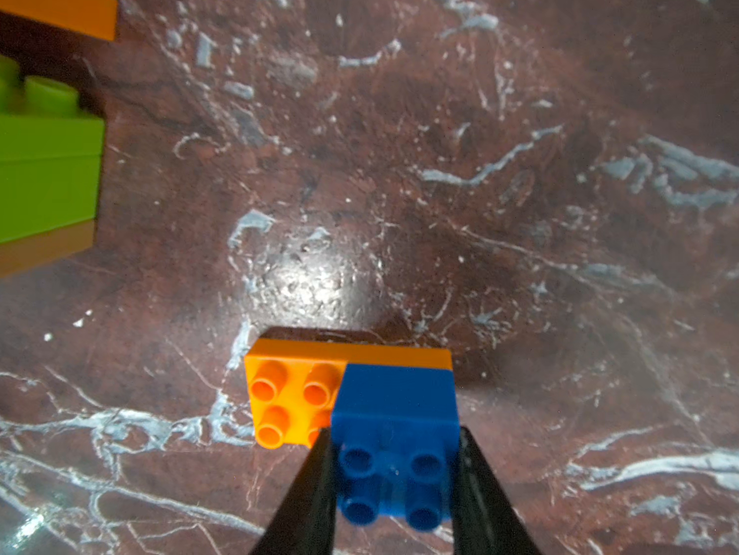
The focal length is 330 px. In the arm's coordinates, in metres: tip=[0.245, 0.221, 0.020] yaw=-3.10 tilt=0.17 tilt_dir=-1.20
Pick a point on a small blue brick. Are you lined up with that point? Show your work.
Small blue brick: pixel (395, 408)
Where the gripper would land: (393, 443)
Offset right in the picture ≈ 0.001 m
Offset up in the picture ≈ 0.016 m
Picture right, in the arm's axes = (cos(yaw), sin(yaw)) = (cos(-3.10), sin(-3.10)) = (-0.999, -0.042)
Picture up, in the arm's axes = (-sin(yaw), cos(yaw)) = (0.042, -0.999)
Move = offset right × picture right + offset up × picture up = 0.001 × (-0.999, -0.042) + 0.016 × (0.042, -0.999) = (0.000, -0.016) m
New position = tip + move = (0.245, 0.221) + (0.000, -0.016) = (0.245, 0.205) m
Length of the move = √(0.000² + (-0.016)²) = 0.016 m
Lined up (within 0.02 m)? 0.016 < 0.02, so yes
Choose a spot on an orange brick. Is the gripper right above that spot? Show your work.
Orange brick: pixel (285, 398)
Where the gripper would land: (393, 443)
Offset right in the picture ≈ -0.035 m
Offset up in the picture ≈ 0.004 m
Picture right, in the arm's axes = (cos(yaw), sin(yaw)) = (cos(-3.10), sin(-3.10)) = (-0.999, -0.042)
Picture up, in the arm's axes = (-sin(yaw), cos(yaw)) = (0.042, -0.999)
Move = offset right × picture right + offset up × picture up = -0.035 × (-0.999, -0.042) + 0.004 × (0.042, -0.999) = (0.035, -0.003) m
New position = tip + move = (0.245, 0.221) + (0.035, -0.003) = (0.280, 0.218) m
Length of the move = √(0.035² + (-0.003)²) = 0.035 m
Lined up (within 0.02 m)? 0.035 ≥ 0.02, so no
